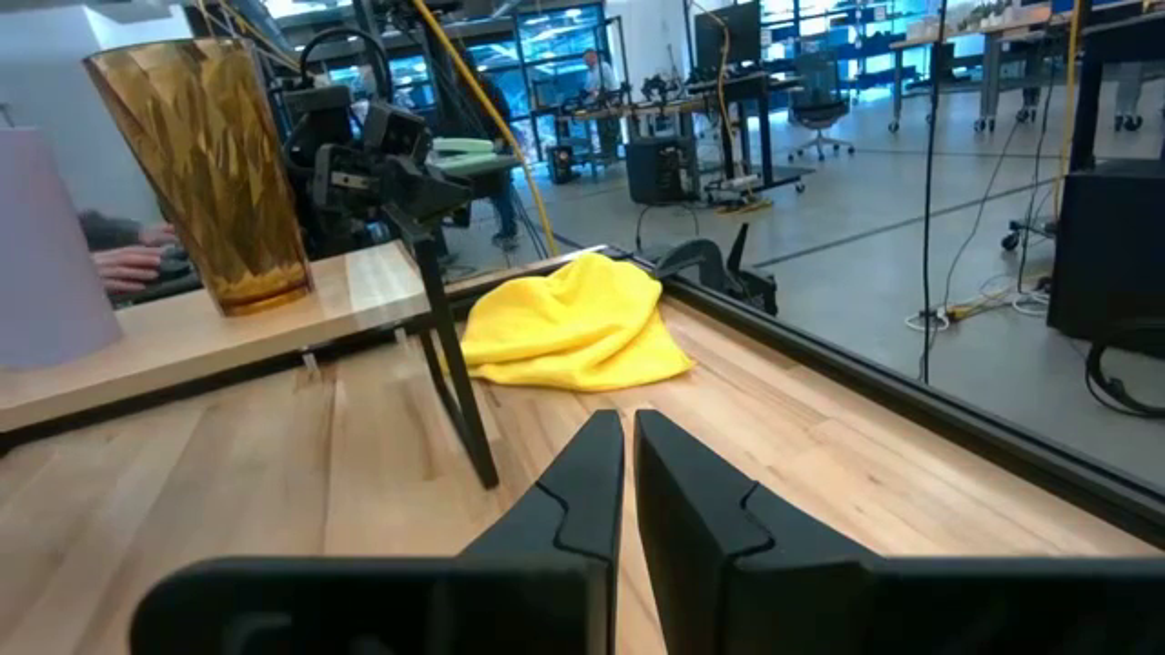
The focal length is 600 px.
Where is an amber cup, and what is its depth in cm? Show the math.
Pixel: (206, 173)
Edges: (158, 196), (275, 133)
Span in the image = √((275 - 158)² + (196 - 133)²) = 133 px
True span ≈ 7.6 cm
Depth = focal length · true span / span in the image = 600 · 7.6 / 133 = 34.3 cm
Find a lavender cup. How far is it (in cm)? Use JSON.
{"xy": [46, 246], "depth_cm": 33.2}
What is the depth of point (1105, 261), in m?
1.956
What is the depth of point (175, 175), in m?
0.340
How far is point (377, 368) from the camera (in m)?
0.629
